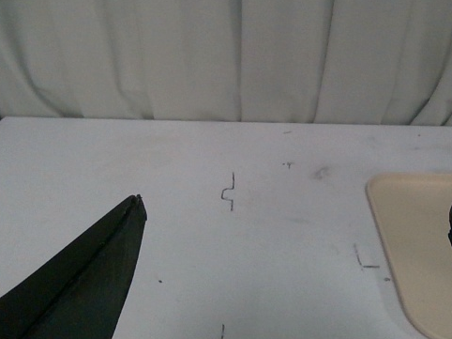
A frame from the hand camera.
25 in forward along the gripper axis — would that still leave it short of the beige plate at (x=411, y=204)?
no
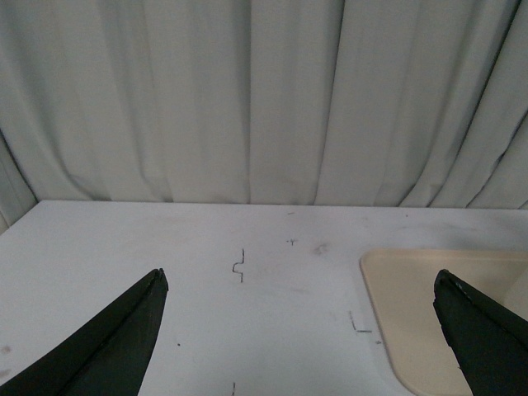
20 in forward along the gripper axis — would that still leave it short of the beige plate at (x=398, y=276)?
no
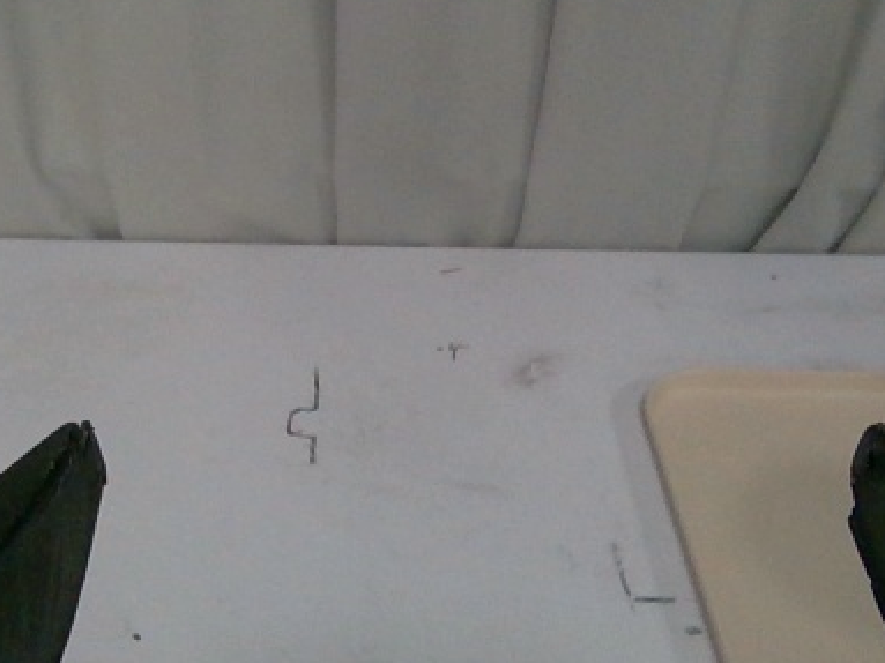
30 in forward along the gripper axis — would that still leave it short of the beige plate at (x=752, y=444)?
no
